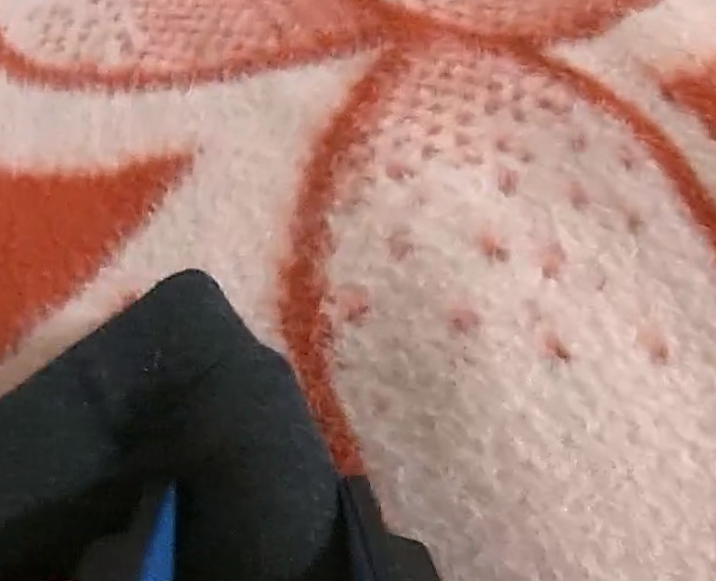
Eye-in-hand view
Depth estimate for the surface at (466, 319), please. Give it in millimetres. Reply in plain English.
Measured from the camera, the surface at (466, 319) is 149 mm away.
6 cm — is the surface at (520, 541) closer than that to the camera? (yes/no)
no
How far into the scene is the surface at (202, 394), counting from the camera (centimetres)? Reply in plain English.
The distance from the camera to the surface at (202, 394) is 12 cm.
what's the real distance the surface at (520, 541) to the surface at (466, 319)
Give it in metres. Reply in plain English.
The Euclidean distance from the surface at (520, 541) to the surface at (466, 319) measures 0.06 m.
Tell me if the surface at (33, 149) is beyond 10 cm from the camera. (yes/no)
yes
